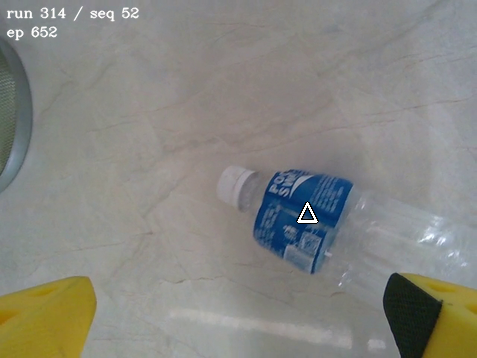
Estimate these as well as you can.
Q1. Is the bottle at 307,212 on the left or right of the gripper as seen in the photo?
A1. Right.

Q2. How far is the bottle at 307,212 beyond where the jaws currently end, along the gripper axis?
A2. 78 mm.

